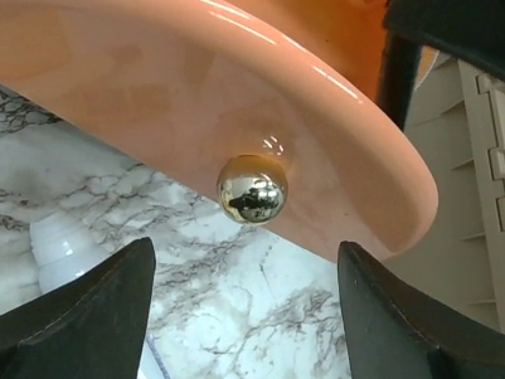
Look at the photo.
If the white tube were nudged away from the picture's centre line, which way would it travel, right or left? left
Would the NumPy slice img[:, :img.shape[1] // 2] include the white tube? yes
